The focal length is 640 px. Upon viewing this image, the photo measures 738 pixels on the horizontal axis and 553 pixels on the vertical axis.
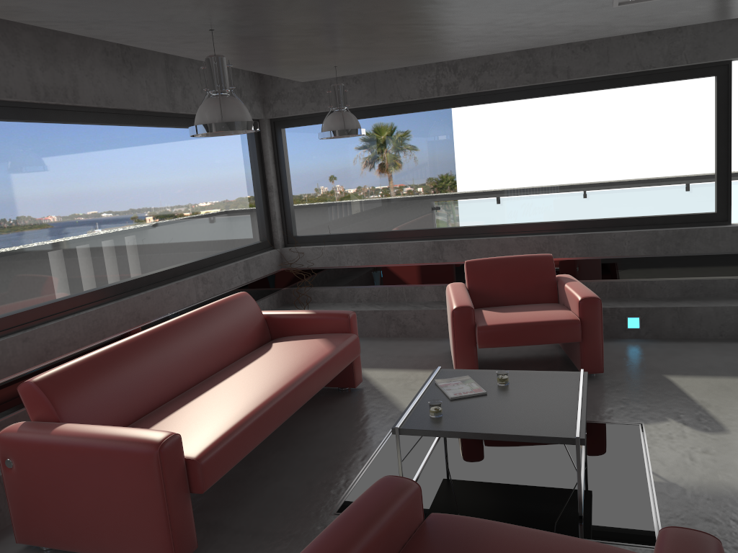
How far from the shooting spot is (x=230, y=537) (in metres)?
3.31

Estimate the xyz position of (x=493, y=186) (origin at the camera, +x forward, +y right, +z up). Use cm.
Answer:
(675, 131, 95)

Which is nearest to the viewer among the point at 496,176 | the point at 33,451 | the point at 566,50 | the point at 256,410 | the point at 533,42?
the point at 33,451

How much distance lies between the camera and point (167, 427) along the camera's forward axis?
3531 millimetres

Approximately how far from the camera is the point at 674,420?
4187mm

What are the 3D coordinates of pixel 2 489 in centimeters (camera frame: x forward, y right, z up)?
(362, -208, -121)

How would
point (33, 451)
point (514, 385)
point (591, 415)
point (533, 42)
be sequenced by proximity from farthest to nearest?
point (533, 42), point (591, 415), point (514, 385), point (33, 451)

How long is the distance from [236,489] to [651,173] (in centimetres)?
485

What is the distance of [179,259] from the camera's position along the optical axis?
5957 mm

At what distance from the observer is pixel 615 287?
250 inches

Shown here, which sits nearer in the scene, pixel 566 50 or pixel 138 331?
pixel 138 331

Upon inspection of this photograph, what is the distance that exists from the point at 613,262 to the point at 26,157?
17.0 feet

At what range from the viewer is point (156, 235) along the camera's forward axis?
18.6ft

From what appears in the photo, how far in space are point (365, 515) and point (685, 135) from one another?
5389mm

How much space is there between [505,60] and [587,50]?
0.76m

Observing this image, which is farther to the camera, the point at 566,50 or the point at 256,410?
the point at 566,50

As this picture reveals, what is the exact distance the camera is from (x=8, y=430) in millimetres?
3273

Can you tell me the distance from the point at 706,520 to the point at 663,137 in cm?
413

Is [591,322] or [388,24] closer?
[388,24]

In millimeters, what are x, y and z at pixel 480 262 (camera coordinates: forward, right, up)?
(5863, 1022, 129)

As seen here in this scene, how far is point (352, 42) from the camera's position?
4.26 m

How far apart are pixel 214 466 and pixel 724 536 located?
2.43 meters

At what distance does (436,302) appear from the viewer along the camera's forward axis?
693cm
